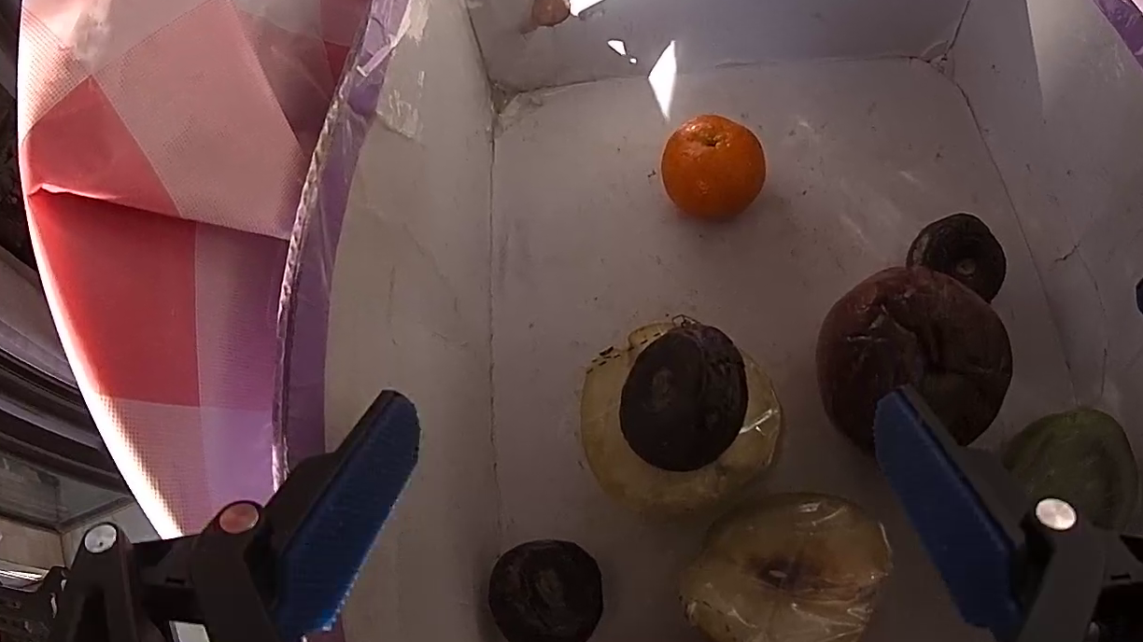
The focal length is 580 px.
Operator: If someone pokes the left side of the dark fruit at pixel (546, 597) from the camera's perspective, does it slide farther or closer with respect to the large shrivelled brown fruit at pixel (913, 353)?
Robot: closer
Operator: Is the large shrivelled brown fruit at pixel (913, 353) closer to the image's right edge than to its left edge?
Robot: yes
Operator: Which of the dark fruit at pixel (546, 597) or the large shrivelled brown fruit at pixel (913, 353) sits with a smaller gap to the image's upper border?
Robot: the large shrivelled brown fruit
